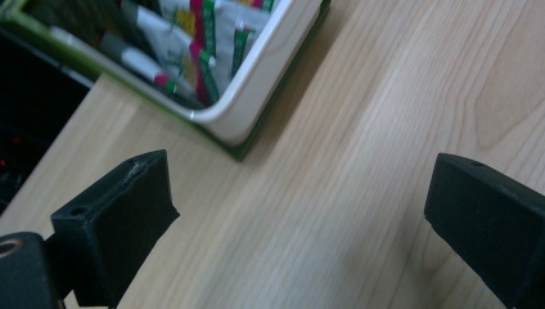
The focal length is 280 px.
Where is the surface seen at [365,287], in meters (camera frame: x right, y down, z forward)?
(0.041, 0.058, 0.121)

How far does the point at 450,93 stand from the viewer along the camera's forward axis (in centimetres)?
13.7

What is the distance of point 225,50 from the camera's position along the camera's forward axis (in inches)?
5.82

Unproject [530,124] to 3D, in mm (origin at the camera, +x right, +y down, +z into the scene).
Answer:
(107, -13, 115)

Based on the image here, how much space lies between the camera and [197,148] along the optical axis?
0.728ft

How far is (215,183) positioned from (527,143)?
16.8cm

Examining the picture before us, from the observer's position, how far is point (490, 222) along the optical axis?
0.068m

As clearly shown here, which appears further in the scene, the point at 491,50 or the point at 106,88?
the point at 106,88

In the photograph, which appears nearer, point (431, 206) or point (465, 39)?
point (431, 206)

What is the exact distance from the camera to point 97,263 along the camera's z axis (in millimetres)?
61

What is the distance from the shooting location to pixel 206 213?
18.8cm

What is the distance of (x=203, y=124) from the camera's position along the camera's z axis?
12.4 centimetres

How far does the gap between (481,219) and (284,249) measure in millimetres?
97

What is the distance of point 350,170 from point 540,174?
74mm

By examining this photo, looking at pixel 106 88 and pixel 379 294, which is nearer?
pixel 379 294

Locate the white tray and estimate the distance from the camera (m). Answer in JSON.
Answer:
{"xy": [257, 90], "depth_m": 0.134}

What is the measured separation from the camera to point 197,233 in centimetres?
18.5

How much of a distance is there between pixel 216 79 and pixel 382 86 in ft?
0.305
